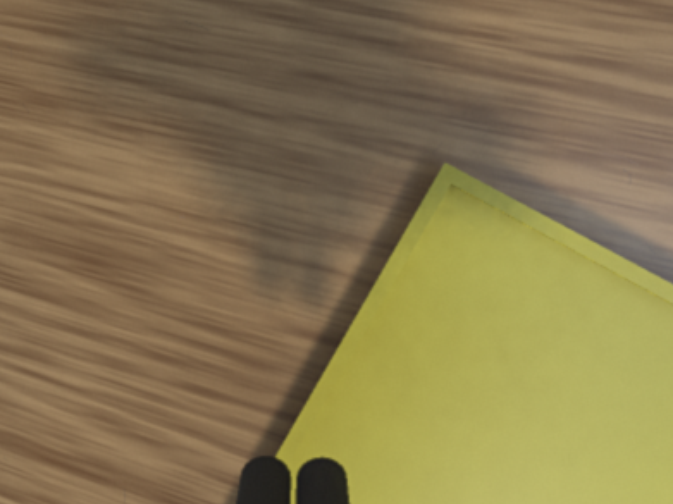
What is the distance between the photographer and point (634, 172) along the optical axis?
17.4 centimetres

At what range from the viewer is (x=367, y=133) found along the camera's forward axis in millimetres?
186

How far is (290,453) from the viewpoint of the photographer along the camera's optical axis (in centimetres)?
18.7

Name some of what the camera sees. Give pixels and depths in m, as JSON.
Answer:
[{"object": "tray", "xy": [611, 467], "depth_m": 0.180}]

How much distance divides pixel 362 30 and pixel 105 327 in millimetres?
132

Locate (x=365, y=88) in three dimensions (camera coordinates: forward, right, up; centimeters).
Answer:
(18.5, 0.9, 5.1)

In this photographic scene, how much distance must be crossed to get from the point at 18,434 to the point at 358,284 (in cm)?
13.7

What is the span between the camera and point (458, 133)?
0.595 feet

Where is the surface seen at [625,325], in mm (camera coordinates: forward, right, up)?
(176, 81, -20)

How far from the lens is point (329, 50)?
0.608 feet

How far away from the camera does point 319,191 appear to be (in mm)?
190

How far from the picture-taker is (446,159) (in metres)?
0.183

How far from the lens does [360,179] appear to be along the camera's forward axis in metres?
0.187
